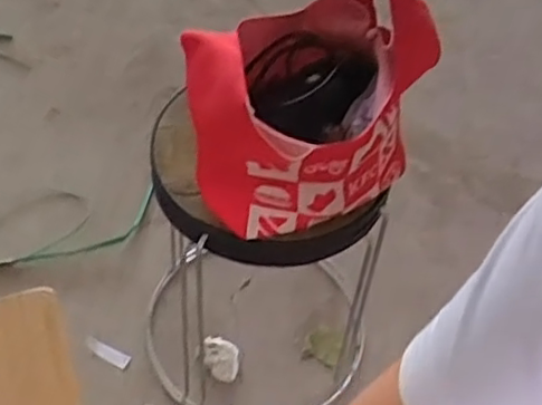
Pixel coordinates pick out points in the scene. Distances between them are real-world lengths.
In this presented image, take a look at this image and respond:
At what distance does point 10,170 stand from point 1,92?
156mm

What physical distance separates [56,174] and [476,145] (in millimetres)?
782

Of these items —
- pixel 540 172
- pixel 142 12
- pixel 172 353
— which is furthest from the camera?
pixel 142 12

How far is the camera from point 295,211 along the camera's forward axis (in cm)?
74.0

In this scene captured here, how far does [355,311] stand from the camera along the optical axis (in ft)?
3.472

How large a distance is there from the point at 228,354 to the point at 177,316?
107 millimetres

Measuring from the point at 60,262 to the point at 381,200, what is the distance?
665mm

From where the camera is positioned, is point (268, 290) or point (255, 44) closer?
point (255, 44)

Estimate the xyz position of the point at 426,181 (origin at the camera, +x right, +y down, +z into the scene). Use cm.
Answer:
(28.1, -3.9, 133.5)

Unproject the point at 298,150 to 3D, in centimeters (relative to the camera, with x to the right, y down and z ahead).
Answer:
(2.5, -4.6, 64.9)

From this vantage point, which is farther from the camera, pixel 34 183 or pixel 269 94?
pixel 34 183

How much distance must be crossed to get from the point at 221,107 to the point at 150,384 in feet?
2.121

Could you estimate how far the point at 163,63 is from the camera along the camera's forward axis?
1.489 meters

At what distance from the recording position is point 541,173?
1346 mm

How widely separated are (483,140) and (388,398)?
3.506 ft

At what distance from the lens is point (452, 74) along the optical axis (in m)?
1.537

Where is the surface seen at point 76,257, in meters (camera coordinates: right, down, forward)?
(-0.335, 0.094, 1.262)

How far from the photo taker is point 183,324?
118.3 cm

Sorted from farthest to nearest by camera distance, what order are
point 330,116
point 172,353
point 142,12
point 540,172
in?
1. point 142,12
2. point 540,172
3. point 172,353
4. point 330,116

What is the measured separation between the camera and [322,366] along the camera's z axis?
3.641ft

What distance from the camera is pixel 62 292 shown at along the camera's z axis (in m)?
1.241

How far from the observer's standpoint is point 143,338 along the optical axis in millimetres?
1152

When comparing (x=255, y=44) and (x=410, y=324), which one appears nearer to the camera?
(x=255, y=44)
